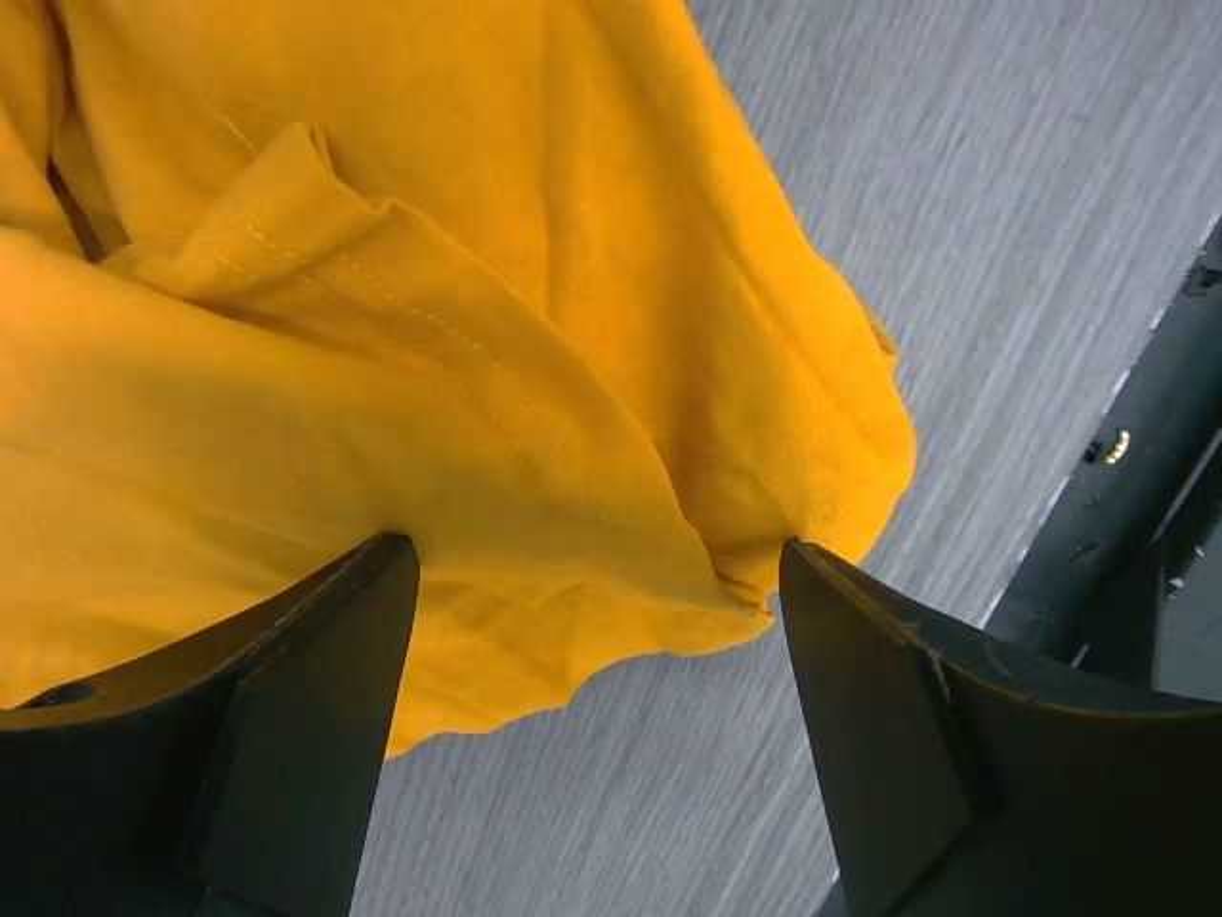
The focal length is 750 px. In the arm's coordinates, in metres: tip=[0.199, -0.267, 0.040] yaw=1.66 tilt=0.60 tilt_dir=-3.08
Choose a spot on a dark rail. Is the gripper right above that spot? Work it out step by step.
Dark rail: at (1127, 478)
Going straight down, the gripper lands at: (595, 554)
Offset right in the picture ≈ 0.142 m
Offset up in the picture ≈ 0.000 m
Picture right, in the arm's axes = (cos(yaw), sin(yaw)) = (cos(1.66), sin(1.66)) = (-0.089, 0.996)
Picture up, in the arm's axes = (-sin(yaw), cos(yaw)) = (-0.996, -0.089)
Move = offset right · picture right + offset up · picture up = 0.142 · (-0.089, 0.996) + 0.000 · (-0.996, -0.089) = (-0.013, 0.141) m
Target = tip + move = (0.199, -0.267) + (-0.013, 0.141) = (0.186, -0.126) m
Distance to move = √((-0.013)² + 0.141²) = 0.142 m
Lined up (within 0.02 m)? 0.142 ≥ 0.02, so no
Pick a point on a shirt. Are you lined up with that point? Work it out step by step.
Shirt: at (382, 344)
Going straight down, the gripper lands at: (595, 554)
Offset right in the picture ≈ -0.035 m
Offset up in the picture ≈ 0.043 m
Picture right, in the arm's axes = (cos(yaw), sin(yaw)) = (cos(1.66), sin(1.66)) = (-0.089, 0.996)
Picture up, in the arm's axes = (-sin(yaw), cos(yaw)) = (-0.996, -0.089)
Move = offset right · picture right + offset up · picture up = -0.035 · (-0.089, 0.996) + 0.043 · (-0.996, -0.089) = (-0.040, -0.039) m
Target = tip + move = (0.199, -0.267) + (-0.040, -0.039) = (0.159, -0.306) m
Distance to move = √((-0.040)² + (-0.039)²) = 0.056 m
Lined up (within 0.02 m)? 0.056 ≥ 0.02, so no
